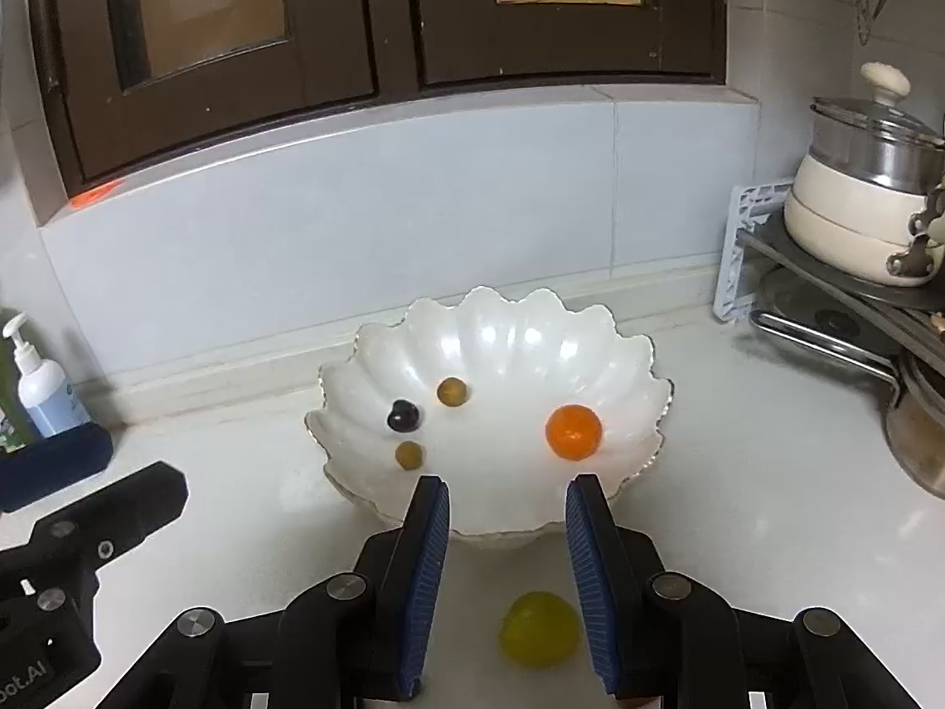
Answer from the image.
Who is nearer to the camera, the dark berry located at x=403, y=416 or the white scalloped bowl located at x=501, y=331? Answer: dark berry
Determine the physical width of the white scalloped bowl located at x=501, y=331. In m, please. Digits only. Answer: 0.27
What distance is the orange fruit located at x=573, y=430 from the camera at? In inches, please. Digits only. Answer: 16
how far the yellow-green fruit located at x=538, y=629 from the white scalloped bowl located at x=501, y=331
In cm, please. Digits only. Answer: 30
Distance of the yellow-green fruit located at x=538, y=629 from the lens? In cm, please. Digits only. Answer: 26
